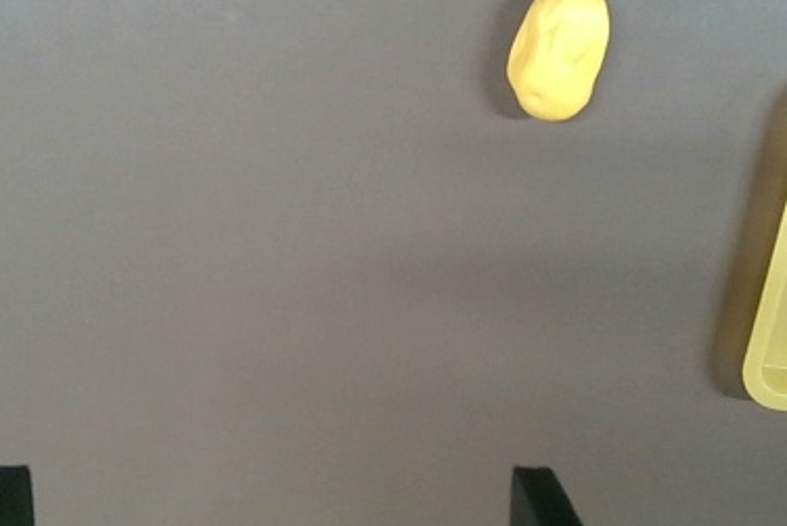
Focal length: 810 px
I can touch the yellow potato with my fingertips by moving 167 mm right, 136 mm up and 395 mm forward.
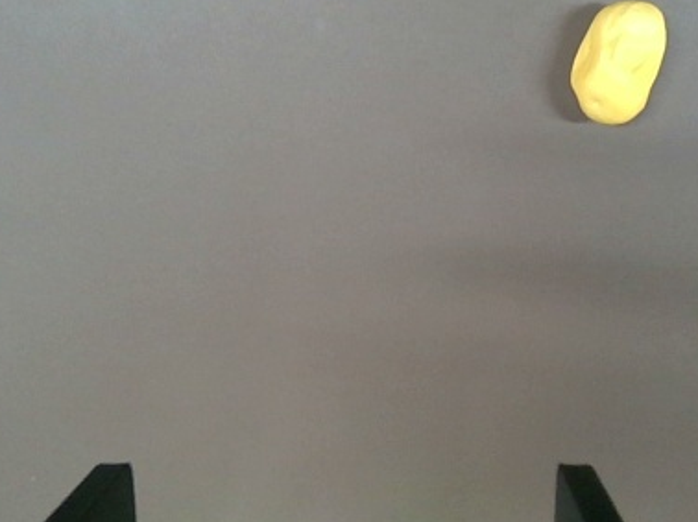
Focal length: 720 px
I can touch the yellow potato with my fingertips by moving 178 mm right, 171 mm up and 376 mm forward.
